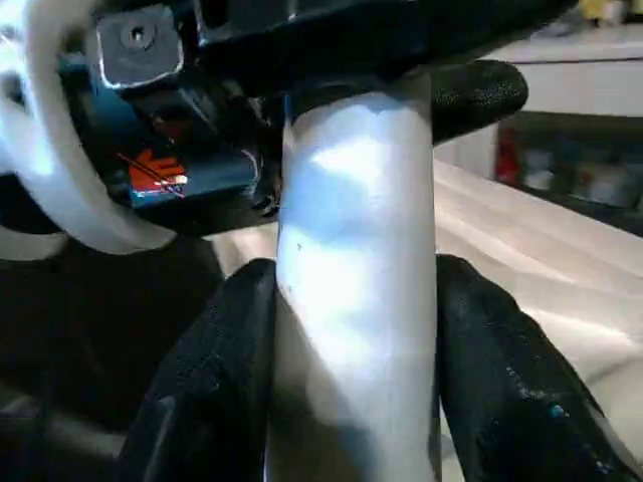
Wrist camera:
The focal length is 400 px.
1. Of the point at [530, 415] and the leg at [352, 282], which is a longer way from the camera?
leg at [352, 282]
2. What is the depth value of the point at [517, 348] (m)?
0.067
3. Compute the depth of the point at [523, 366] in camera coordinates. Report lengths in m.
0.064
4. What's the spatial distance between the point at [370, 433] and the leg at [352, 282] (m)?
0.029
5. For this image, determine the depth of the point at [309, 307]. Report lengths in m.
0.083
6. Tell me how far into the scene the point at [370, 433] sits, measured from the camera. Report lengths in m.
0.076
7. Can you tell how far the point at [303, 281] is from the camera (m)?
0.086
